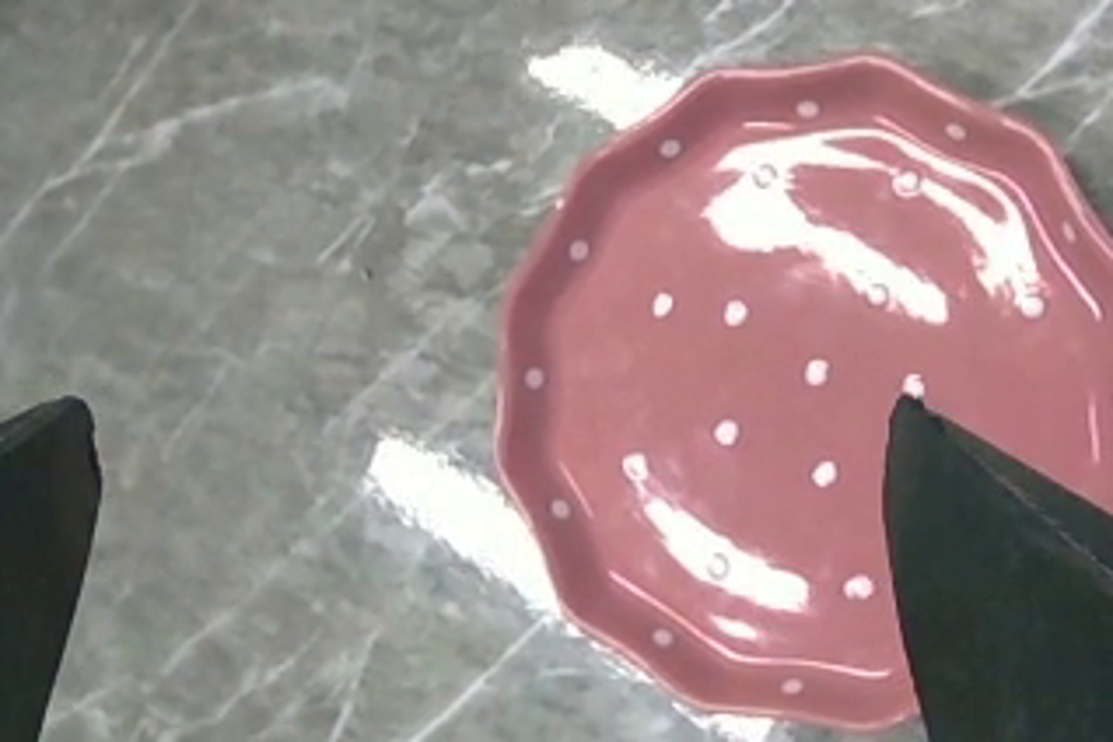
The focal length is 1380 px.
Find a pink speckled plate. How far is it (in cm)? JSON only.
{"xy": [827, 239], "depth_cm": 41.8}
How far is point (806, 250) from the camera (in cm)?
42.0
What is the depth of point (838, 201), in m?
0.417
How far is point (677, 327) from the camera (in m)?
0.436
